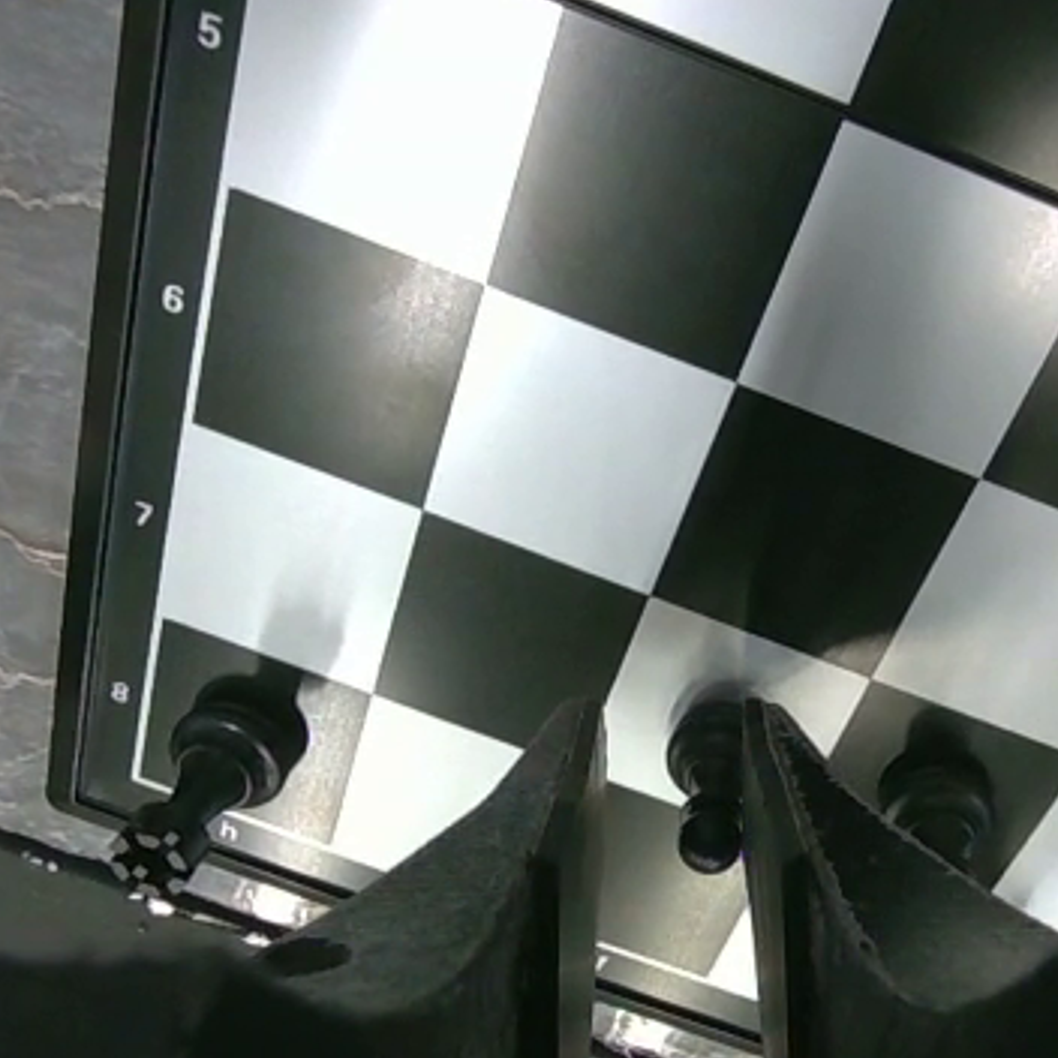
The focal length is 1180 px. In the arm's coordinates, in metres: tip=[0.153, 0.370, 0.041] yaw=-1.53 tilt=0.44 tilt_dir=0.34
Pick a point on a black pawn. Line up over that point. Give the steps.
Black pawn: at (704, 776)
Where the gripper would land: (680, 681)
Offset right in the picture ≈ 0.004 m
Offset up in the picture ≈ -0.011 m
Picture right, in the arm's axes = (cos(yaw), sin(yaw)) = (cos(-1.53), sin(-1.53)) = (0.041, -0.999)
Picture up, in the arm's axes = (-sin(yaw), cos(yaw)) = (0.999, 0.041)
Move = offset right × picture right + offset up × picture up = 0.004 × (0.041, -0.999) + (-0.011) × (0.999, 0.041) = (-0.011, -0.004) m
Target = tip + move = (0.153, 0.370) + (-0.011, -0.004) = (0.142, 0.366) m
Length of the move = √((-0.011)² + (-0.004)²) = 0.012 m
Lined up before moving (within 0.02 m)? 0.012 < 0.02, so yes
